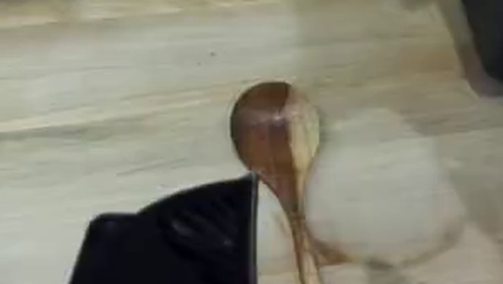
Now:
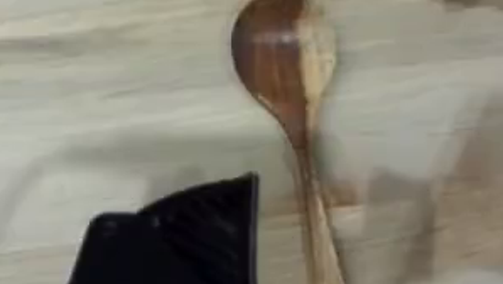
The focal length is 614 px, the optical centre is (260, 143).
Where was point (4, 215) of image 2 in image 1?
[31, 277]
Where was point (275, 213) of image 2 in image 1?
[272, 272]
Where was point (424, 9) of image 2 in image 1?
[393, 95]
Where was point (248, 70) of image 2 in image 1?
[245, 147]
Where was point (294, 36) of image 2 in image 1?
[283, 118]
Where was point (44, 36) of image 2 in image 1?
[73, 125]
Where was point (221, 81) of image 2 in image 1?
[221, 159]
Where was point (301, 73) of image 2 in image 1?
[290, 147]
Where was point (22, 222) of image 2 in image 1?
[47, 282]
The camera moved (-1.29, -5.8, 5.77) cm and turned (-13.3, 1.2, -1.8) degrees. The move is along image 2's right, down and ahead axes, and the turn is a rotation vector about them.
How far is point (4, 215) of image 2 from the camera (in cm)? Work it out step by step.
In image 1: (31, 277)
Lens distortion: small
Corrected for the turn = (31, 277) rotated by (13.3, -1.2, 1.8) degrees = (20, 126)
Shift in y = 126 - 215 = -89 px
Pixels from centre = 126 - 143 = -17 px
Depth = (focal length * move down - pixels from centre * move ahead) / shift = (614 * (-5.8) - (-17) * 5.77) / (-89) = (-3561.2 - (-98.09)) / (-89) = -3463.11 / (-89) = 38.9 cm
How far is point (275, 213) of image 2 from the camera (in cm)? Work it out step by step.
In image 1: (272, 272)
Lens distortion: small
Corrected for the turn = (272, 272) rotated by (13.3, -1.2, 1.8) degrees = (257, 128)
Shift in y = 128 - 213 = -85 px
Pixels from centre = 128 - 143 = -15 px
Depth = (focal length * move down - pixels from centre * move ahead) / shift = (614 * (-5.8) - (-15) * 5.77) / (-85) = (-3561.2 - (-86.55)) / (-85) = -3474.65 / (-85) = 40.9 cm
